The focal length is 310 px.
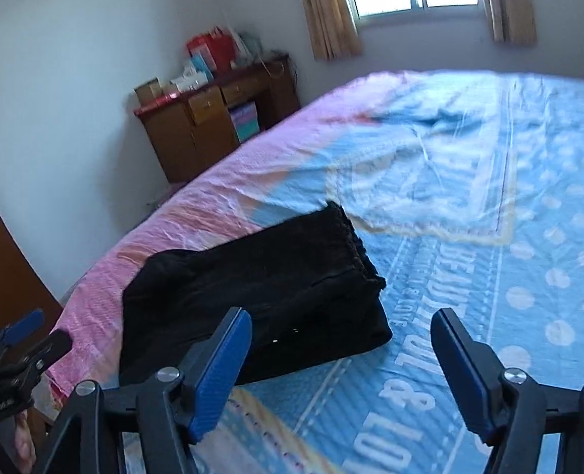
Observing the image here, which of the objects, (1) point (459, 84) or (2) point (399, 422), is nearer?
(2) point (399, 422)

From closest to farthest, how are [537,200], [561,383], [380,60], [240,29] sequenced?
[561,383]
[537,200]
[380,60]
[240,29]

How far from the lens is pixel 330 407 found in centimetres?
23.3

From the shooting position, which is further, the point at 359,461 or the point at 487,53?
the point at 487,53

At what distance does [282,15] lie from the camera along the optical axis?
2.08 m

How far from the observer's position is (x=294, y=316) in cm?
27.0

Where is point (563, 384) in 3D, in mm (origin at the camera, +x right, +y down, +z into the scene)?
(213, 126, 156)

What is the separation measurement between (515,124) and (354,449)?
70.0 centimetres

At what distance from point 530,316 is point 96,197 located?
2.23 meters

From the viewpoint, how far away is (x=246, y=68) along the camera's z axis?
1999mm

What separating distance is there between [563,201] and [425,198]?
21.2cm

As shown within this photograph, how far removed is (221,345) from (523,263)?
1.075 feet

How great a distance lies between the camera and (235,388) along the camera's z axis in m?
0.28

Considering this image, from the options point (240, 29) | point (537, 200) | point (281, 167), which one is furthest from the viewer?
point (240, 29)

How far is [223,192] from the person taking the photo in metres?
0.58

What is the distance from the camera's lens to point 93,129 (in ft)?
5.50

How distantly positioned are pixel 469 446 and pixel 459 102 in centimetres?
84.6

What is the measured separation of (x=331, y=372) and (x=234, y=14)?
2.96m

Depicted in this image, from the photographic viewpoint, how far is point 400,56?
6.089 ft

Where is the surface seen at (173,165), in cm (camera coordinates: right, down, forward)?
(-85.3, -49.8, 205.4)

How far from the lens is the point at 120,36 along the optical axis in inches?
64.38

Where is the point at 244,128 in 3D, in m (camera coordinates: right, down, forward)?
(-0.357, -0.765, 2.095)

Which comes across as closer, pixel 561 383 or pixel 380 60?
pixel 561 383
